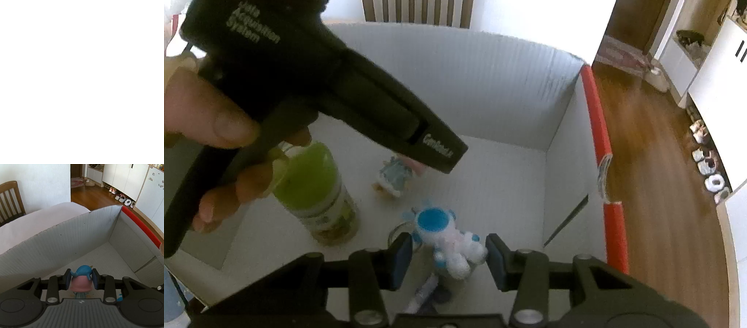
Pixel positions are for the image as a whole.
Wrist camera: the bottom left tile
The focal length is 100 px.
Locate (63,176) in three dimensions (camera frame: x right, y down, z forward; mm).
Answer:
(-182, -698, 795)

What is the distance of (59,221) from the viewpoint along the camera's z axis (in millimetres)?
269

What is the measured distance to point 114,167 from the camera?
1406mm

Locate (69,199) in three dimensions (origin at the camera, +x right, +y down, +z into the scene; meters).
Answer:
(-0.149, -0.557, 1.077)

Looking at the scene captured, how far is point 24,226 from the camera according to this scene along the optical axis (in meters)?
0.254

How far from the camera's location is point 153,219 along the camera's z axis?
1327 millimetres

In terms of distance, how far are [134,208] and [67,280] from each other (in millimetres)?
1939

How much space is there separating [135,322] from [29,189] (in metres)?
1.021

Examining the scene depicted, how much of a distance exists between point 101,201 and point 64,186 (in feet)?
3.319

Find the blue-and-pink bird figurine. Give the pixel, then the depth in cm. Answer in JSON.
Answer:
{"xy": [82, 278], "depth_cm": 13.2}

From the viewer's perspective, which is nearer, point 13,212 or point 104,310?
point 104,310

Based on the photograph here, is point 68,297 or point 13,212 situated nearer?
point 68,297

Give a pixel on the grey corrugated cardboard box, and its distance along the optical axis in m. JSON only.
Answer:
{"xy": [58, 241], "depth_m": 0.134}

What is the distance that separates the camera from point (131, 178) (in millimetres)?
1279

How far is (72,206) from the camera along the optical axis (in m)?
0.313

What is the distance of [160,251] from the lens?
0.116m

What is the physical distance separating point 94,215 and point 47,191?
94.5 cm

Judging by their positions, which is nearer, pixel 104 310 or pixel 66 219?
pixel 104 310

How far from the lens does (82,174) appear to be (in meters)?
2.240
